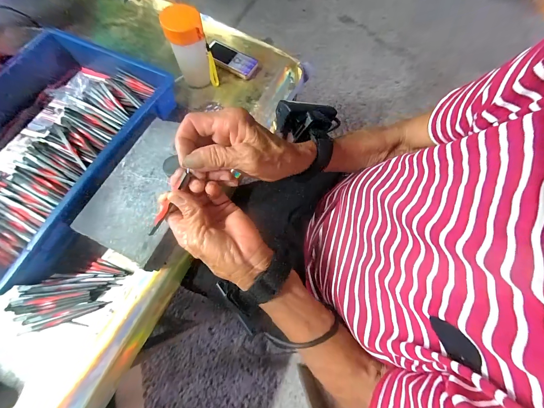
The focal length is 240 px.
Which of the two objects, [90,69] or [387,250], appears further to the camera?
[90,69]

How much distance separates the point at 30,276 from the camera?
34.0cm

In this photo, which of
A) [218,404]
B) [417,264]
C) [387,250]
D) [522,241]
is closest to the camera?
[522,241]

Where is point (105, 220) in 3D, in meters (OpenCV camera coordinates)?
(-0.252, 0.026, 0.357)

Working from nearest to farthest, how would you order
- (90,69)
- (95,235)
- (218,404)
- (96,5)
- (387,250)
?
(387,250) → (95,235) → (90,69) → (96,5) → (218,404)

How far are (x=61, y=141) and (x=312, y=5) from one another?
164.9cm

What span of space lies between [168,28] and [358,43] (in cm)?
131.4

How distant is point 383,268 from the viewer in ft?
0.752

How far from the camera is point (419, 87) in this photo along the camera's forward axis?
125.6cm

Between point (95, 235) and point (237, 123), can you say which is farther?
point (95, 235)

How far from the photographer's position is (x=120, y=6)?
59.9 centimetres

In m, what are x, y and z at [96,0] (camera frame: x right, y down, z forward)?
(-0.449, -0.520, 0.605)

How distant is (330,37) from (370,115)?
0.566 meters

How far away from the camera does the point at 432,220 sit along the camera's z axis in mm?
198

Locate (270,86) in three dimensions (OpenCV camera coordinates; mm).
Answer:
(-3, -273, 549)

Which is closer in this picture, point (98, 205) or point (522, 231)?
point (522, 231)

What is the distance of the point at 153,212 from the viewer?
0.368 m

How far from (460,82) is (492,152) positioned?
1556 mm

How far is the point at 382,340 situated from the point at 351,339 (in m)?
0.049

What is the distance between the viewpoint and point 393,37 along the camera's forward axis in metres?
1.432

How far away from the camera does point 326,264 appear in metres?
0.319

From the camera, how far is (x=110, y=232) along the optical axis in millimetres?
348

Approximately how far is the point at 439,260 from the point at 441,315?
1.58 inches
